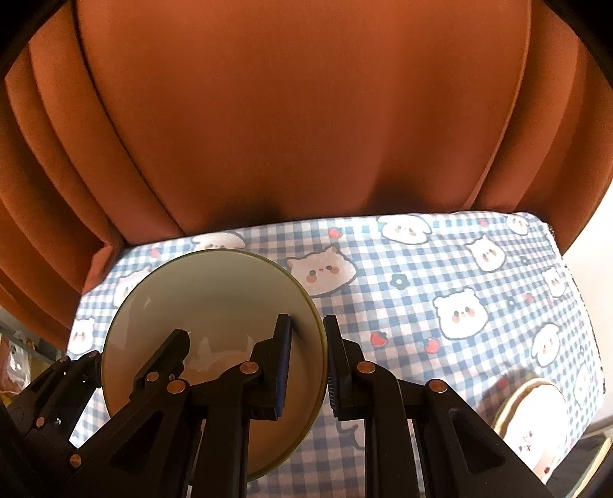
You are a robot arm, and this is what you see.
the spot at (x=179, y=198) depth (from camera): 343 millimetres
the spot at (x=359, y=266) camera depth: 363 millimetres
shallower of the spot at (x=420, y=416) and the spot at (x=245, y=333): the spot at (x=420, y=416)
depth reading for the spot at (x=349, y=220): 410 millimetres
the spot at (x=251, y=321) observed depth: 136 millimetres
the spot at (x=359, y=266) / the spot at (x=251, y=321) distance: 257 millimetres
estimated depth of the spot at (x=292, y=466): 196 millimetres
